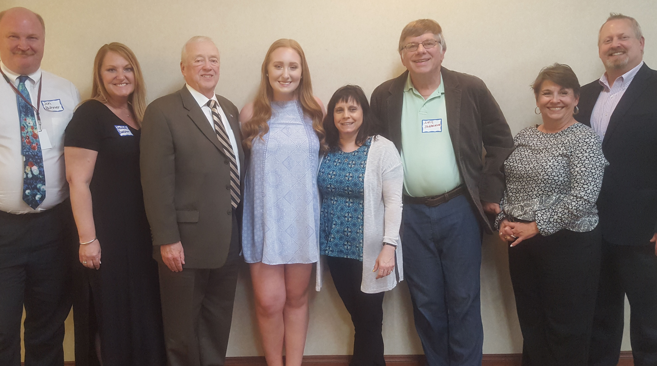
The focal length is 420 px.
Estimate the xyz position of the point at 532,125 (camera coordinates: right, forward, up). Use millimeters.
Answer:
(1104, 2331, 310)

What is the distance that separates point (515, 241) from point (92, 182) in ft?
6.86

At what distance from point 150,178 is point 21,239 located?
2.36ft

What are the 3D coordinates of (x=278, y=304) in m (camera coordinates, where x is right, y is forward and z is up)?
(-0.27, 2.26, -0.66)

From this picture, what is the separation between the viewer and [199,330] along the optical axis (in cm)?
219

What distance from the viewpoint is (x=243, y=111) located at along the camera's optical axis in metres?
2.30

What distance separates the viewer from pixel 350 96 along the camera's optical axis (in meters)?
2.10

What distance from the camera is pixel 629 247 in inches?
85.3

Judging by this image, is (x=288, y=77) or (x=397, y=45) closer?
(x=288, y=77)

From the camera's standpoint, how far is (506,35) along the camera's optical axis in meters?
2.53

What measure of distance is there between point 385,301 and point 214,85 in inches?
63.5

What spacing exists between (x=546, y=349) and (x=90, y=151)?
2493mm

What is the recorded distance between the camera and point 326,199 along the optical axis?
217 cm

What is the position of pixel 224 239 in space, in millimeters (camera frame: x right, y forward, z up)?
(-513, 2015, -276)

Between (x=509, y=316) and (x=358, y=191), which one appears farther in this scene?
(x=509, y=316)

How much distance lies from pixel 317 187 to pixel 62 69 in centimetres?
167

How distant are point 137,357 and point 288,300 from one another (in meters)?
0.83

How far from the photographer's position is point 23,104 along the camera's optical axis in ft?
6.38

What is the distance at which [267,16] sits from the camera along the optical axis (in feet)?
8.00

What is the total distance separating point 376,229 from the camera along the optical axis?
2.05 meters

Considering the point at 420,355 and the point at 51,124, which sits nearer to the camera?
the point at 51,124
